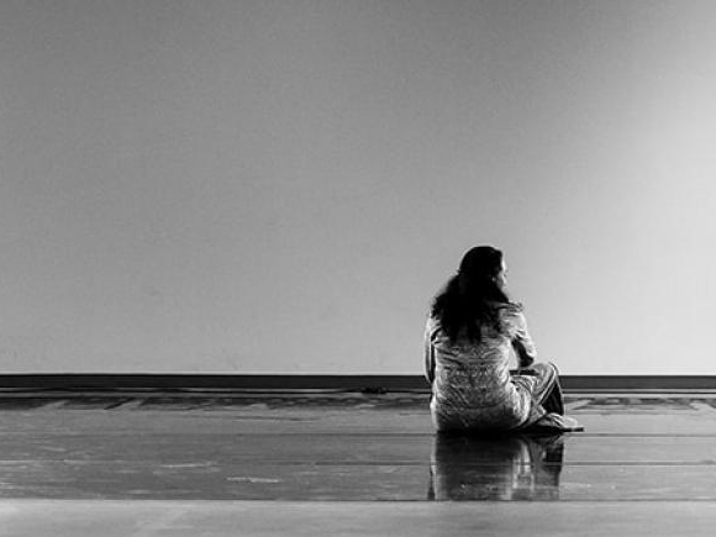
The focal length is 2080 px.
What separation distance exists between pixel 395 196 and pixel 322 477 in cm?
418

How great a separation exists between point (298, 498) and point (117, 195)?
485 centimetres

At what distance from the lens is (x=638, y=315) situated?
9.16 m

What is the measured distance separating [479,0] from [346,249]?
1.24m

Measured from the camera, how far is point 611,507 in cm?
434

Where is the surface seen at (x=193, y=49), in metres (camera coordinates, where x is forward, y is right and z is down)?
(9.18, -0.72, -0.96)

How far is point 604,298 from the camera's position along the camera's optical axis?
9.16 metres

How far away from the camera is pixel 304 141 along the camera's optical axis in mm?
9173

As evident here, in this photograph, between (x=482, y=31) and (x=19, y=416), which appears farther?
(x=482, y=31)

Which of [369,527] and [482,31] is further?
[482,31]

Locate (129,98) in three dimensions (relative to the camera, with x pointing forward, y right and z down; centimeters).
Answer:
(921, -101, -75)

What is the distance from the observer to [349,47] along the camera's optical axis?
910 cm

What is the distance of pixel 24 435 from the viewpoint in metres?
6.48

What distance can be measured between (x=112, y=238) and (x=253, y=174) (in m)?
0.70

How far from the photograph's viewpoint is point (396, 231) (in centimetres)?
919

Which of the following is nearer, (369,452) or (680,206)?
(369,452)

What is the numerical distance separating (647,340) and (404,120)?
4.74 ft

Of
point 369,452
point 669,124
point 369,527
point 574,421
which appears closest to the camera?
point 369,527

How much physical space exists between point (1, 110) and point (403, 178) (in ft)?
5.89

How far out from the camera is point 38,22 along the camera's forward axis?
9.17 metres

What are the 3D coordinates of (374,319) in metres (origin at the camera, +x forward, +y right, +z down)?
(9.24, 0.07, 0.22)

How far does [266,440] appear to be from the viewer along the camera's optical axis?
6.27 metres

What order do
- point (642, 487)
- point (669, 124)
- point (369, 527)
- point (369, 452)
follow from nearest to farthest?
point (369, 527), point (642, 487), point (369, 452), point (669, 124)
